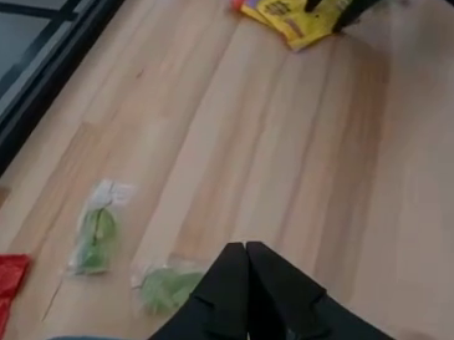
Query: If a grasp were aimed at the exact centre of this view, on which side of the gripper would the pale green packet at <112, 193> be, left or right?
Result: Left
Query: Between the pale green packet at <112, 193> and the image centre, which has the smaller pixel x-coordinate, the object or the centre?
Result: The object
